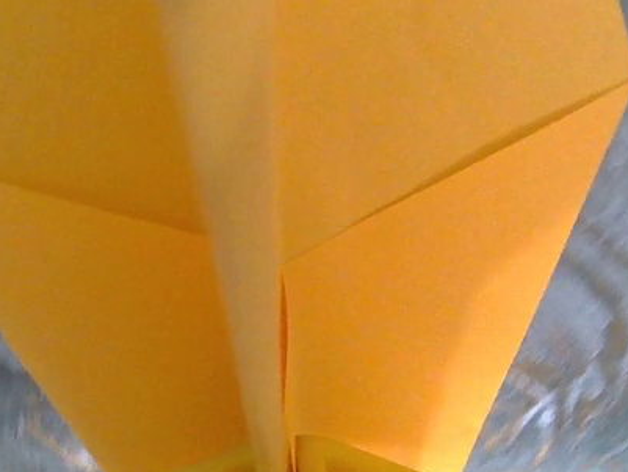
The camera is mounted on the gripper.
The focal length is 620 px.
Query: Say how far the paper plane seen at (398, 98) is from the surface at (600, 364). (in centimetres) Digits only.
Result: 8.8
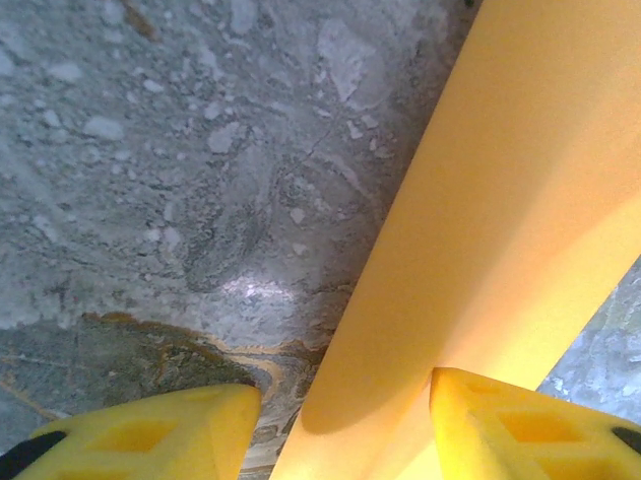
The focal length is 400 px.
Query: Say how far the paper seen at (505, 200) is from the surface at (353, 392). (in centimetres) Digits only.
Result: 5.2
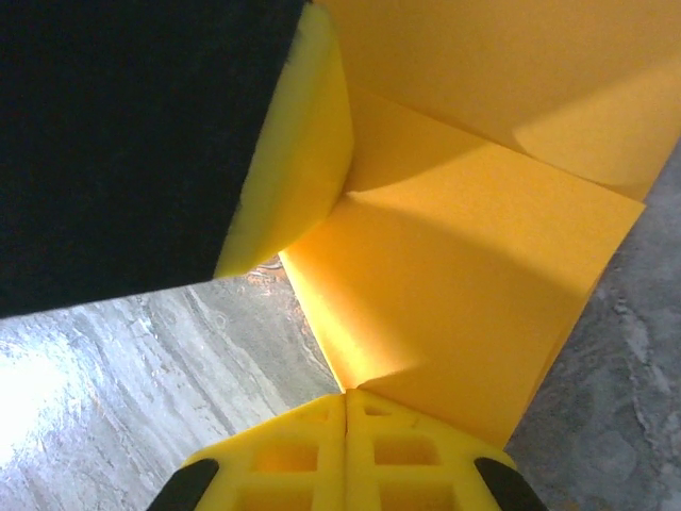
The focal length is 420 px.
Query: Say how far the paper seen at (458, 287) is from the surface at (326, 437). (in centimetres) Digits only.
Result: 3.6
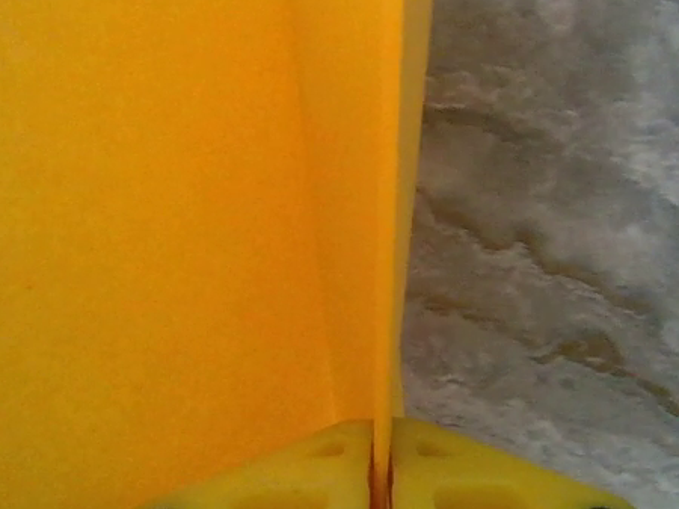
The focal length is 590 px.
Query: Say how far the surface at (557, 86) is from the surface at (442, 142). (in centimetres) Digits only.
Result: 2.3
